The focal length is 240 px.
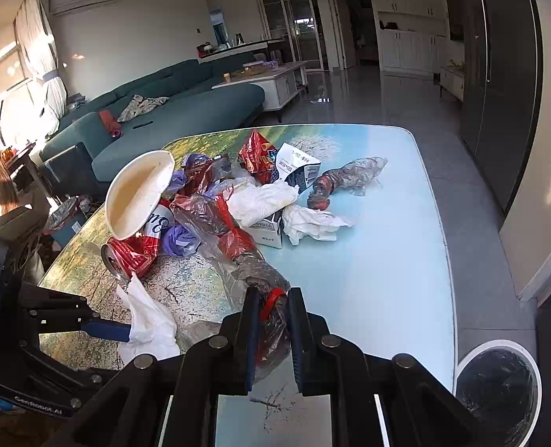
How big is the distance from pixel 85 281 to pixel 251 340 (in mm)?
312

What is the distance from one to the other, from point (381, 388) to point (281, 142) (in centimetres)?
42.7

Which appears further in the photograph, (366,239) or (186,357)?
(366,239)

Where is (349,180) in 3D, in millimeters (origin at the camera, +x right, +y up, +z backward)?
(88, 52, -280)

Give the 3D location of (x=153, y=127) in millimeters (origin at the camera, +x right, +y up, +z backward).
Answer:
(-645, 519, -1107)

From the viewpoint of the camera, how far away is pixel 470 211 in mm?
822

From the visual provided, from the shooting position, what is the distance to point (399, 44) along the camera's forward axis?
127.44 inches

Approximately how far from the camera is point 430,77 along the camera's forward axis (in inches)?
130.28

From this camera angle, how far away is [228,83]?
1.70 meters

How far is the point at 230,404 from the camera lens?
0.14m

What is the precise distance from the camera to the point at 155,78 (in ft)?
7.14

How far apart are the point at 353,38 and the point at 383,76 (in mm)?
1756

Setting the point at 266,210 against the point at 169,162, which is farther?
the point at 169,162

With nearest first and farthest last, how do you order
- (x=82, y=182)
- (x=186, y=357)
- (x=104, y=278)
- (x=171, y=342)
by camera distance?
(x=186, y=357) → (x=171, y=342) → (x=104, y=278) → (x=82, y=182)

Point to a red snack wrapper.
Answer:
[257,152]

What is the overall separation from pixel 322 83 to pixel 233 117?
248.5cm

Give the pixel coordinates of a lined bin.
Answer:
[498,389]

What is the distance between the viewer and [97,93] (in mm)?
1763

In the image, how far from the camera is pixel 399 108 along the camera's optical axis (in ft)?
6.19
